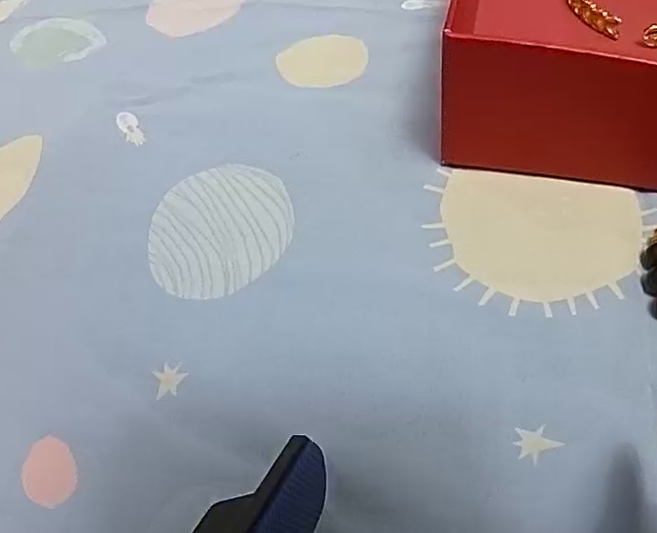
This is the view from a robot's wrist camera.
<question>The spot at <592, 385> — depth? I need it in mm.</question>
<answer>~135 millimeters</answer>
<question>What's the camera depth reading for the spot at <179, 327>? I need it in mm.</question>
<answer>~162 millimeters</answer>
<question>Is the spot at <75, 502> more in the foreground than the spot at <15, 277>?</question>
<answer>yep</answer>
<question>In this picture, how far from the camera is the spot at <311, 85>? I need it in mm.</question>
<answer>~209 millimeters</answer>
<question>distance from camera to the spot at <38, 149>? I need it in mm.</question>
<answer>~214 millimeters</answer>
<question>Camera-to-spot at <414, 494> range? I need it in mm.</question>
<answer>~129 millimeters</answer>
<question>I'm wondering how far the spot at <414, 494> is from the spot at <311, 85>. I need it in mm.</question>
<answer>~144 millimeters</answer>
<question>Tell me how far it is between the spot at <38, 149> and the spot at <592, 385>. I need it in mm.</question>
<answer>~211 millimeters</answer>
